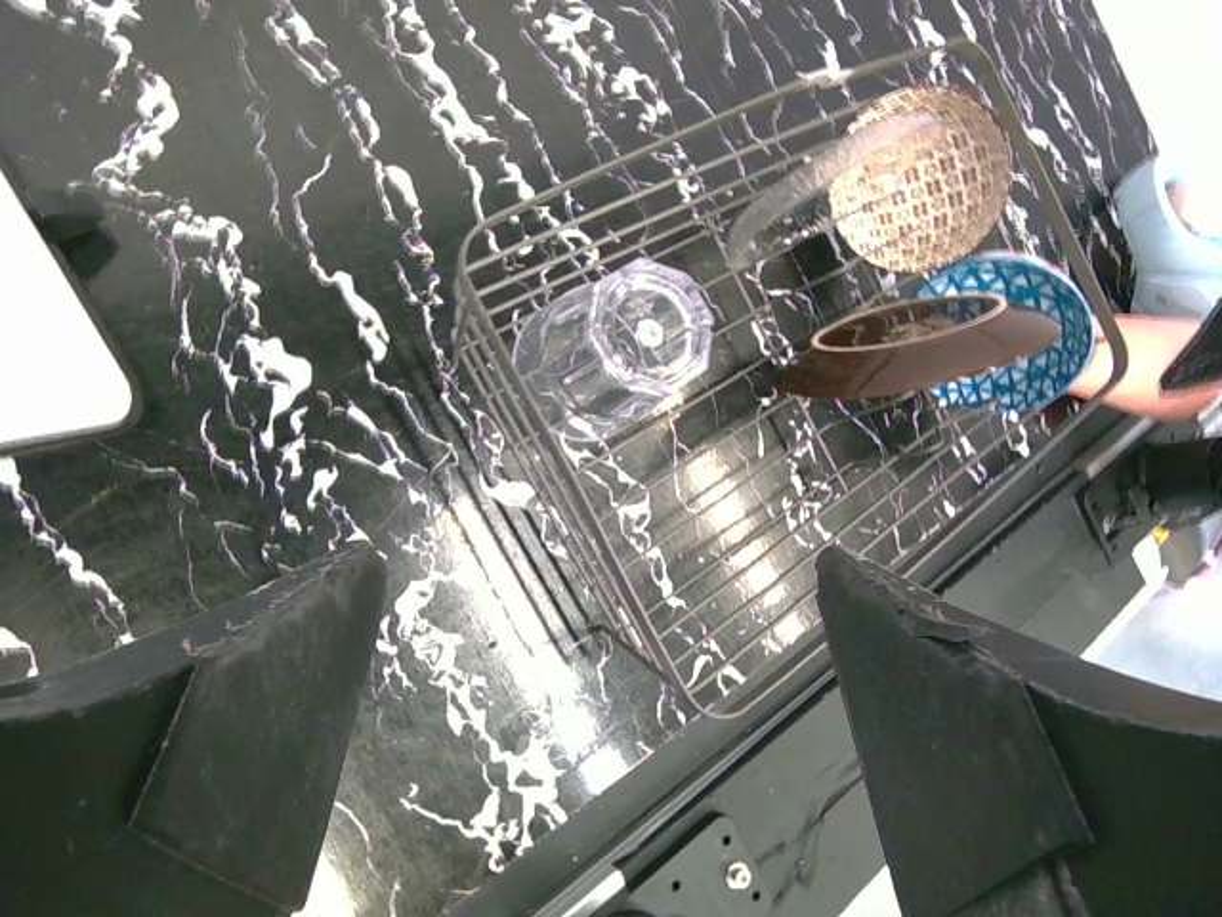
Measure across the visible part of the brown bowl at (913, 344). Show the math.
True span ≈ 14.3 cm
Edge pixels: (781, 375), (1041, 315)
Span in the image = √((1041 - 781)² + (375 - 315)²) = 267 px
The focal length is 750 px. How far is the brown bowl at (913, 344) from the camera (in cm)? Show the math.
Depth = focal length · true span / span in the image = 750 · 14.3 / 267 = 40.2 cm
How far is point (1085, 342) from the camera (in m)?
0.47
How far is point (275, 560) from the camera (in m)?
0.37
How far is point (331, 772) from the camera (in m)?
0.12
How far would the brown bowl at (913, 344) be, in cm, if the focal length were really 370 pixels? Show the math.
Depth = focal length · true span / span in the image = 370 · 14.3 / 267 = 19.8 cm
